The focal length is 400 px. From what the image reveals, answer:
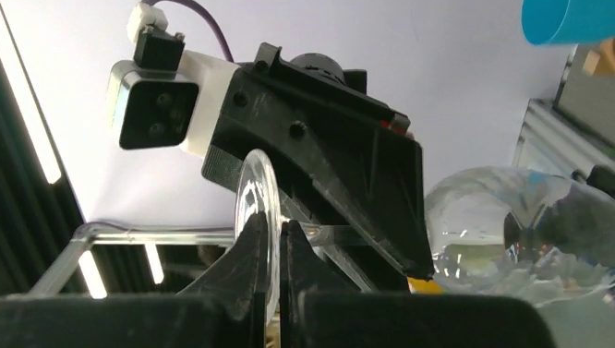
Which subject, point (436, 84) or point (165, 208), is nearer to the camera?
point (436, 84)

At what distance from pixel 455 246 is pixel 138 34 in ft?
0.591

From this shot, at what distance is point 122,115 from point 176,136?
0.110 ft

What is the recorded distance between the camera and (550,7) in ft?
1.386

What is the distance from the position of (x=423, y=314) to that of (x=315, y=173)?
14.0 centimetres

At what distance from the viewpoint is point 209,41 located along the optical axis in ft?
2.226

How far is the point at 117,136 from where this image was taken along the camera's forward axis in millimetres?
198

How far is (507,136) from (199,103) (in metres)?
0.713

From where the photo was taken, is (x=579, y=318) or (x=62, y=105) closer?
(x=579, y=318)

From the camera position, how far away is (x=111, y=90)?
19.6 cm

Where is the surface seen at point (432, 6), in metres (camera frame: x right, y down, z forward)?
(0.202, -0.272, 0.655)

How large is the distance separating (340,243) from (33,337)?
0.475 ft

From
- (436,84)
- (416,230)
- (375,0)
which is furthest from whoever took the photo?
(436,84)

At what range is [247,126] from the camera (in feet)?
0.622

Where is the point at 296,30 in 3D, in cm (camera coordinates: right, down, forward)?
(-1.9, -24.4, 67.3)

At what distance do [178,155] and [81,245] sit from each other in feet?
1.048

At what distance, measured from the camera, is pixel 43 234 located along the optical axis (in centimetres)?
214.9

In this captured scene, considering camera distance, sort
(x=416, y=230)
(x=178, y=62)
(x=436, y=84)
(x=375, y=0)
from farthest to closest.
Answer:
(x=436, y=84) → (x=375, y=0) → (x=178, y=62) → (x=416, y=230)

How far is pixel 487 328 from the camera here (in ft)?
0.110

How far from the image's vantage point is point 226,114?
0.193m

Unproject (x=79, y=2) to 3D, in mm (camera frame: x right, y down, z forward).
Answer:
(-382, -289, 643)

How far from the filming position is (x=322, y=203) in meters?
0.184
